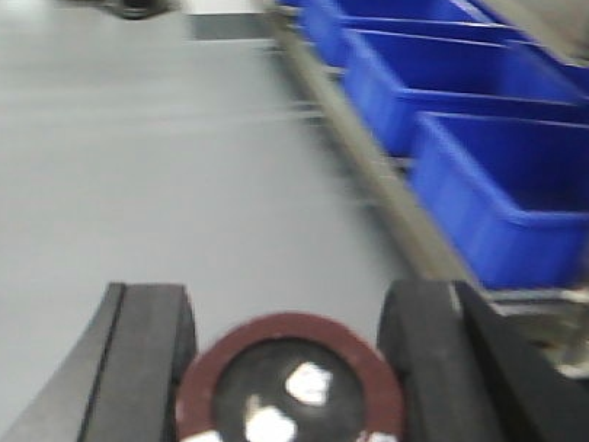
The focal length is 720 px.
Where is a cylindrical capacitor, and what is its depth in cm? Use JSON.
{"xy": [291, 416], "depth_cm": 9.7}
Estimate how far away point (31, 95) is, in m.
2.408
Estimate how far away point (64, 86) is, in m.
2.487
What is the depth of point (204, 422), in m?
0.095
